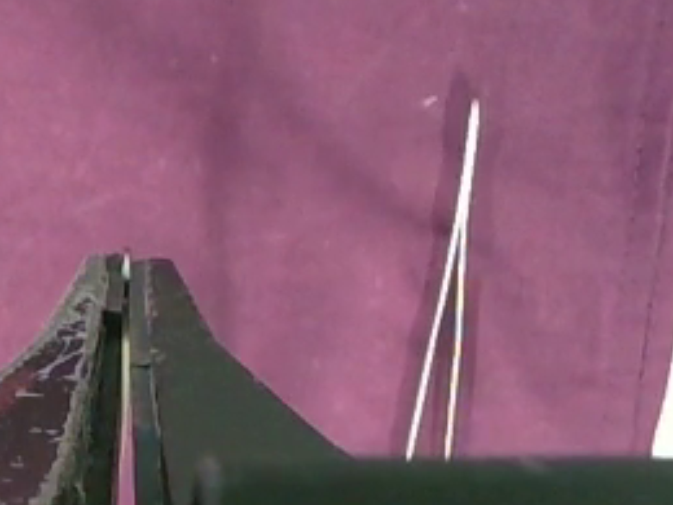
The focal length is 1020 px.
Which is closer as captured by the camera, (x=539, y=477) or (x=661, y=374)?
(x=539, y=477)

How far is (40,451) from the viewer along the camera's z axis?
0.247 feet

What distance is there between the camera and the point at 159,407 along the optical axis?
87 mm

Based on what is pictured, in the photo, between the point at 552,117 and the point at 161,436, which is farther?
the point at 552,117

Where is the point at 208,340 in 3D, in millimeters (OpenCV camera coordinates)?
(-13, 9, 106)

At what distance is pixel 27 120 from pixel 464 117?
3.54 inches

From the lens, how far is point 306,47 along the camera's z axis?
0.201 meters

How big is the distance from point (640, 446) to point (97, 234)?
122 millimetres

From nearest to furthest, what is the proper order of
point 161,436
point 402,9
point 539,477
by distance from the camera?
point 539,477 < point 161,436 < point 402,9

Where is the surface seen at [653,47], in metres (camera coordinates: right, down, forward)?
(0.059, -0.039, 0.200)

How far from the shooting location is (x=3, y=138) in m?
0.208

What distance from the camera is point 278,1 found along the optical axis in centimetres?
19.8

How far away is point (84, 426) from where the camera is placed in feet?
0.272

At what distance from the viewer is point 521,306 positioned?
8.61 inches

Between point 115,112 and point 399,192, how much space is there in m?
0.061

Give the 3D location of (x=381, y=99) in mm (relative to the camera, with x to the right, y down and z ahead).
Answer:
(9, -30, 204)

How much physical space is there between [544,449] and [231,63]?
10.6 cm

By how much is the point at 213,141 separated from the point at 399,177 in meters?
0.038

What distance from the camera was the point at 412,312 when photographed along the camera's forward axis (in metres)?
0.220

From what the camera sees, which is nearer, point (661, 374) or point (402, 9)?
point (402, 9)

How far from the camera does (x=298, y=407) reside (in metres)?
0.228

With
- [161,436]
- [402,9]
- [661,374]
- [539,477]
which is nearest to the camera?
[539,477]

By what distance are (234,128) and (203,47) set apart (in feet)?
0.058
